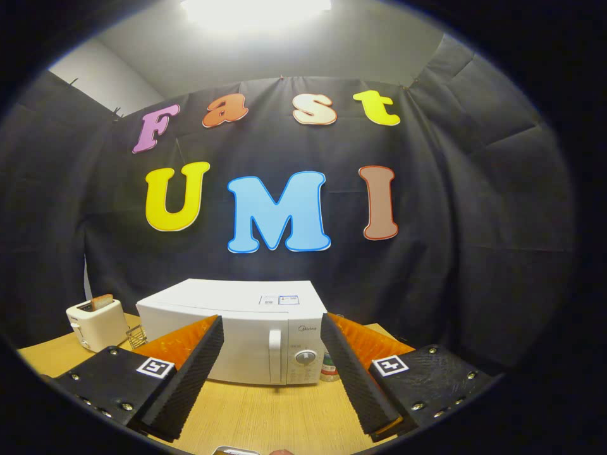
Can you tell me whether point column 127, row 209 or point column 280, row 375 is closer to the camera?
Answer:
Point column 280, row 375
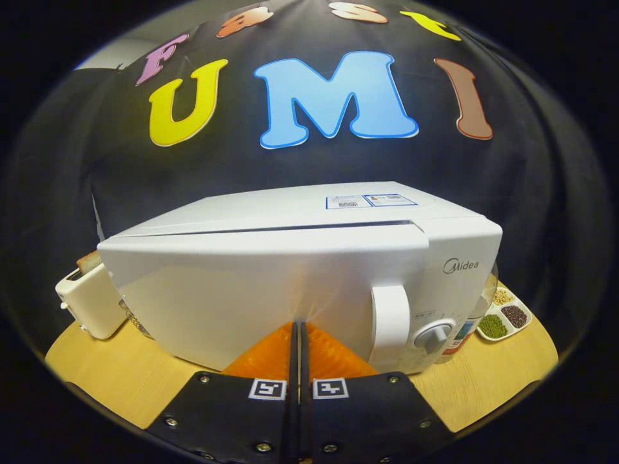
Can you tell me whether point column 263, row 332 or point column 376, row 286 is closer to the camera?
Answer:
Point column 376, row 286
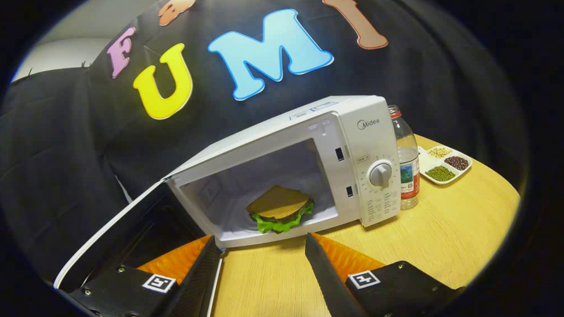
Can you tell me whether point column 360, row 231 or point column 165, row 146 is closer to the camera?
Answer:
Point column 360, row 231
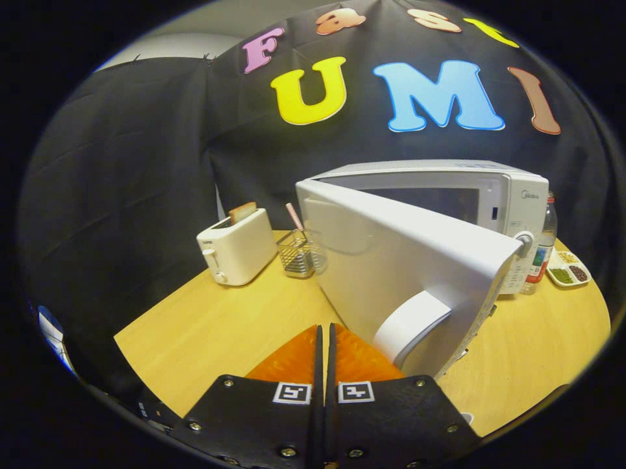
Can you tell me whether point column 262, row 171 or point column 447, row 126 is closer to the camera?
Answer:
Point column 447, row 126
